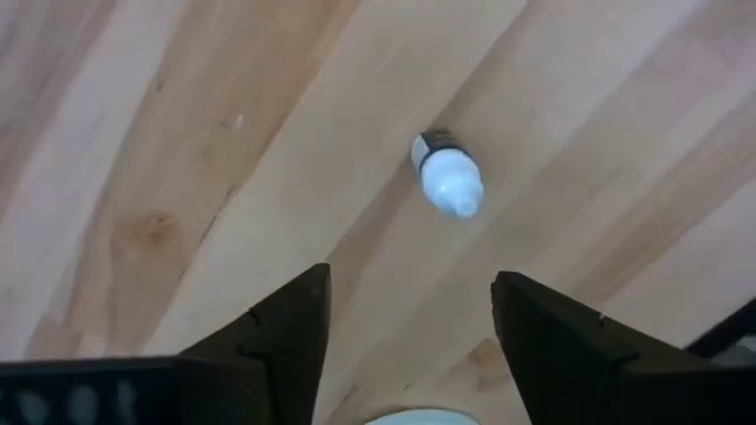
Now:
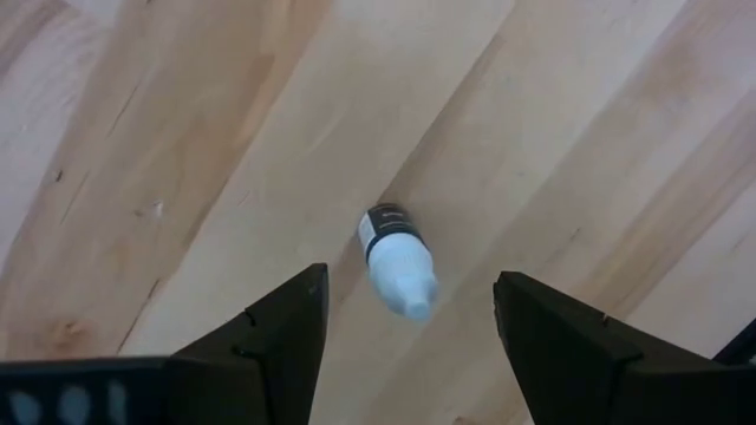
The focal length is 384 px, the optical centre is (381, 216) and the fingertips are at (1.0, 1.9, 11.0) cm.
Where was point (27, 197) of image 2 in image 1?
[135, 103]
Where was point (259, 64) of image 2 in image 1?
out of view
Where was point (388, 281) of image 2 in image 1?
[439, 186]
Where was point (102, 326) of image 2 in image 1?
[184, 225]
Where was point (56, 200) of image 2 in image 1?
[156, 106]
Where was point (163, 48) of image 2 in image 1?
out of view
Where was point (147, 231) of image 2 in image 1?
[228, 141]
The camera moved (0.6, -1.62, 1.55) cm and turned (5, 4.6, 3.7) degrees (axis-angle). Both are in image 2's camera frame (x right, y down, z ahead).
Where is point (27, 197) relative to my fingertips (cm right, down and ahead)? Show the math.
Same point in image 1: (135, 103)
Lens distortion: small
With the camera's turn undone = (135, 103) rotated by (-5, -4.6, -3.7) degrees = (89, 151)
Shift in x = 89 - 27 = 62 px
Pixels from centre = 89 - 381 = -292 px
Depth = (focal length * move right - pixels from centre * move ahead) / shift = (384 * 0.6 - (-292) * 1.55) / 62 = (230.4 - (-452.6)) / 62 = 683 / 62 = 11.0 cm
Right of the camera: about -10.3 cm
Down from the camera: about -0.5 cm
Offset = (right, down, depth) - fingertips = (-10.3, -0.5, 11.0) - (1.0, 1.9, 11.0) = (-11.3, -2.4, 0.0) cm
Would the fingertips close on that exact spot? no
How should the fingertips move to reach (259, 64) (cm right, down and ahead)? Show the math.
Same point in image 1: out of view, so can't triangulate
Depth by eye: about 10.8 cm
Right of the camera = (x - centre x) * depth / focal length = (259 - 381) * 10.8 / 384 = -3.4 cm
Down from the camera = (y - centre y) * depth / focal length = (64 - 216) * 10.8 / 384 = -4.3 cm
Offset = (right, down, depth) - fingertips = (-3.4, -4.3, 10.8) - (1.0, 1.9, 11.0) = (-4.4, -6.2, -0.2) cm
Would the fingertips close on that exact spot? no
